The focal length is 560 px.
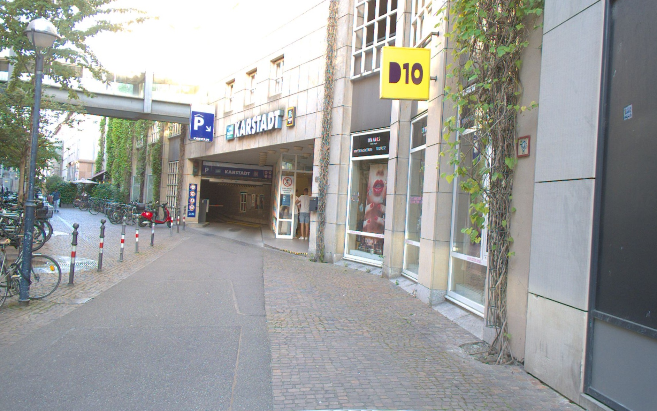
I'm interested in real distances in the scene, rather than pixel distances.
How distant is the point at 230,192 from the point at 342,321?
102ft

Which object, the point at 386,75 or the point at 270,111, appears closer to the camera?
the point at 386,75

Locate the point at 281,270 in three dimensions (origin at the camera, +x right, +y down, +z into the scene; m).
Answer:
(-1.08, 1.40, 12.77)

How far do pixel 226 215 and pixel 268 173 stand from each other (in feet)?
33.3

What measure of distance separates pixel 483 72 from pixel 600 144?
6.74 feet

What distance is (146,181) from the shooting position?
37284mm

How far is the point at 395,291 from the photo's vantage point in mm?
10249

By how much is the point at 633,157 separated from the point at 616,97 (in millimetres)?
550

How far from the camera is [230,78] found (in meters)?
22.9

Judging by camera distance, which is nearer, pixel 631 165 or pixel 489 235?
pixel 631 165

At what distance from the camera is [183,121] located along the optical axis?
2743 centimetres

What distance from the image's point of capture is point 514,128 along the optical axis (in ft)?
19.8

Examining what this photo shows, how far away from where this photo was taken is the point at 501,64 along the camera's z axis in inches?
237

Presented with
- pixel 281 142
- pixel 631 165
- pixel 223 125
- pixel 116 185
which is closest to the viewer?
pixel 631 165

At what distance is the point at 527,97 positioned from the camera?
5.90 m

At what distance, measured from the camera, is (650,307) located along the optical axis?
3849mm

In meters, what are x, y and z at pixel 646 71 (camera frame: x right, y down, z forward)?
(2.27, -0.91, 3.99)

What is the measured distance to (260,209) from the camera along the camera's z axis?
32896 mm

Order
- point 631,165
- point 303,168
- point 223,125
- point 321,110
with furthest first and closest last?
point 223,125 → point 303,168 → point 321,110 → point 631,165

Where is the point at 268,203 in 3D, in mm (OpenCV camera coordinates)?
(-3369, -88, 31705)

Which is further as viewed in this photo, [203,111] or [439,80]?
[203,111]

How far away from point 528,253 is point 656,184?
2.03 meters

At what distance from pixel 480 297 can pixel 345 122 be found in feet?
25.4
